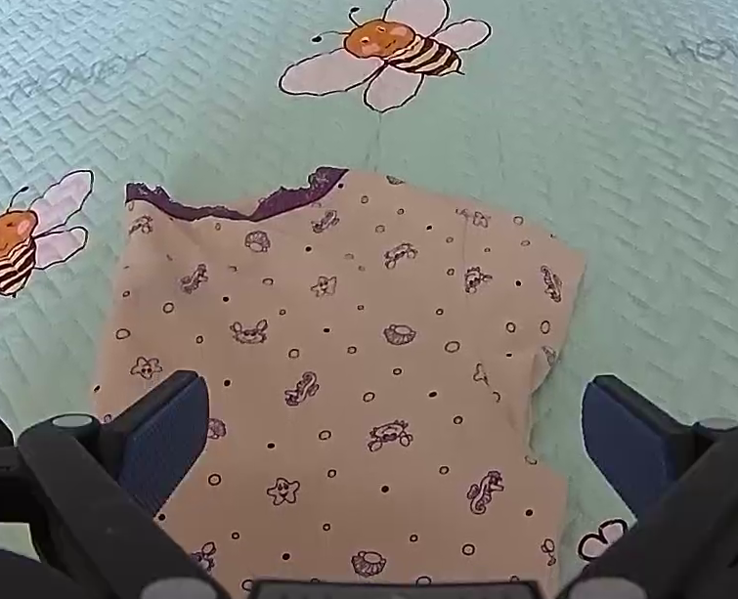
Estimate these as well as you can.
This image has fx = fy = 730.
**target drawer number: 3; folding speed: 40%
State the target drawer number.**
The target drawer number is 3.

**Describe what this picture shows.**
A small peach-coloured garment printed with sea creatures lies on a pale green quilted surface decorated with bees, with two gripper jaws in the foreground.

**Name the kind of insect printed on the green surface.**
Bees

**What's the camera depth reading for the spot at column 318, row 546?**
~275 mm.

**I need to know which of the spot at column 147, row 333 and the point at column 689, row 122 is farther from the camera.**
The point at column 689, row 122.

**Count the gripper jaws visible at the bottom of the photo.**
Two jaws

